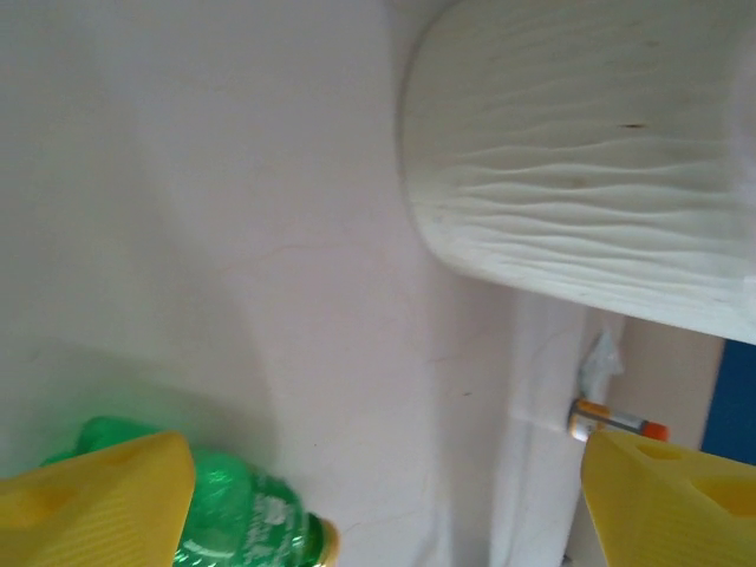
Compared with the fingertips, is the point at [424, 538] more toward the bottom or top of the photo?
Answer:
Bottom.
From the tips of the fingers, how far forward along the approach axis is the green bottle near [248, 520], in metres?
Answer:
0.066 metres.
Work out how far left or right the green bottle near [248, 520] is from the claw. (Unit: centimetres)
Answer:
5.8 centimetres left.
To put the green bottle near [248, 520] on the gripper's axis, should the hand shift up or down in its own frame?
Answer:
Down.
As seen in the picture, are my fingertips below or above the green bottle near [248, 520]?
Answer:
Above.
